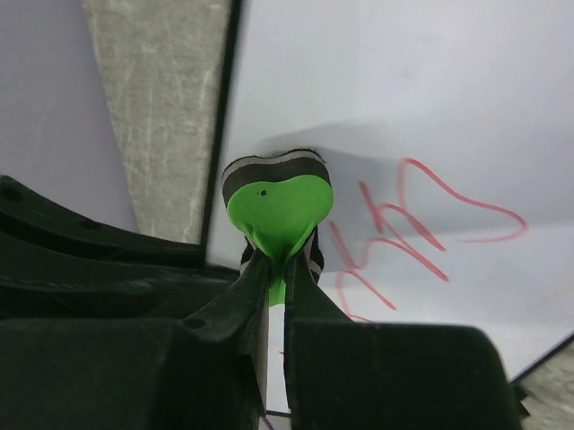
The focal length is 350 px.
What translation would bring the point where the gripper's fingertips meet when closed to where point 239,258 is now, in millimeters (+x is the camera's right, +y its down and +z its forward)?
(-20, 2, 12)

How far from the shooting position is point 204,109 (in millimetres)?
367

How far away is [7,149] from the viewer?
459 millimetres

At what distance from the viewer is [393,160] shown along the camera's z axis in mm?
116

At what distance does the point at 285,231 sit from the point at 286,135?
3.3 centimetres

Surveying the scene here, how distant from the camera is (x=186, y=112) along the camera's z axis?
38.8cm

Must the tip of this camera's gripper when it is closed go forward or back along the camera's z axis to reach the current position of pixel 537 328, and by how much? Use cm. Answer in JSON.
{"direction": "forward", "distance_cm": 4.4}

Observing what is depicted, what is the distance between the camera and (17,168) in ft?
1.560

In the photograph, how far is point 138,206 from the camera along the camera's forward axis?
0.584 m

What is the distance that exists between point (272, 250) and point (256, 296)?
3.5 centimetres

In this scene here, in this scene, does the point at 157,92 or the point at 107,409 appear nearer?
the point at 107,409

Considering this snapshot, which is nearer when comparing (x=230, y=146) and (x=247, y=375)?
(x=247, y=375)

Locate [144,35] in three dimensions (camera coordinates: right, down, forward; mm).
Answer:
(-164, -195, 383)

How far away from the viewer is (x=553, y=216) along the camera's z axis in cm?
13.2

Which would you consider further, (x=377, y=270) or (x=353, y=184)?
(x=377, y=270)

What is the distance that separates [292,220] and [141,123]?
0.416 metres

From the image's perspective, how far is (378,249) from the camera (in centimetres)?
15.1

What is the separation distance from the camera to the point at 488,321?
190mm

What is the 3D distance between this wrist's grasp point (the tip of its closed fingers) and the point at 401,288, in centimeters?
6.4

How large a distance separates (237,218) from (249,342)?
0.056 meters

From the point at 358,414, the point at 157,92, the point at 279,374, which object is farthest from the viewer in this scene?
the point at 157,92

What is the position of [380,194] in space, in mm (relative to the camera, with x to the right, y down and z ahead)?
(31, -7, 127)

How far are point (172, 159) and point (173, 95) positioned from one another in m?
0.088

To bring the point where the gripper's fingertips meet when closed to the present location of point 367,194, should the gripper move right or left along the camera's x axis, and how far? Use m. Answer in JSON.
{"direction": "right", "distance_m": 0.032}

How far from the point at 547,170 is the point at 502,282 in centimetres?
6.9

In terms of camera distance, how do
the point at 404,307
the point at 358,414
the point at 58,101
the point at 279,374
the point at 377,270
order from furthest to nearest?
the point at 58,101 > the point at 404,307 > the point at 377,270 > the point at 279,374 > the point at 358,414

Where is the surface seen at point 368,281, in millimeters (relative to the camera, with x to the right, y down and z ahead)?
(35, 33, 168)
